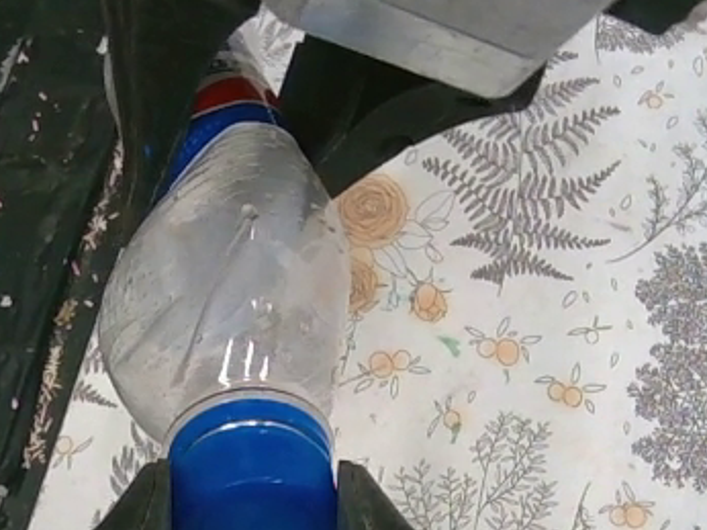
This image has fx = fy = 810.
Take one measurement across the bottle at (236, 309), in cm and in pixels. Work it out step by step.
Real span ~ 5.8 cm
Edge pixels: (102, 303), (345, 315)
Span in pixels = sqrt((345 - 102)**2 + (315 - 303)**2) = 243 px
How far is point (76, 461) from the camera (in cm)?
38.1
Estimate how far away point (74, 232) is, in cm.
41.1
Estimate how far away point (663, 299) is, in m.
0.388
